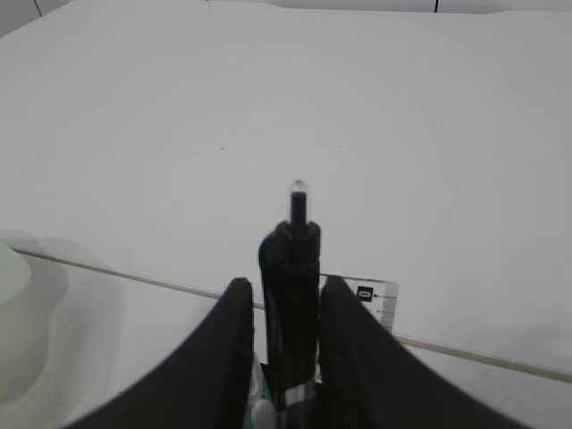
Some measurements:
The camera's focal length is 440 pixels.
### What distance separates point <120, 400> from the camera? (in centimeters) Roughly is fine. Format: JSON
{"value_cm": 7}

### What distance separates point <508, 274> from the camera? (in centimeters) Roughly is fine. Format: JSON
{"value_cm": 30}

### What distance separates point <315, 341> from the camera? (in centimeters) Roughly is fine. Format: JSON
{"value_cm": 12}

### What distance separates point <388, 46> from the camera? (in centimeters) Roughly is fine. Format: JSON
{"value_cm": 61}

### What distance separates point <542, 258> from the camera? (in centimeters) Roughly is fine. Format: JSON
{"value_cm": 31}

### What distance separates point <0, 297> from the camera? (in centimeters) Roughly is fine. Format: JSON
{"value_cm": 27}

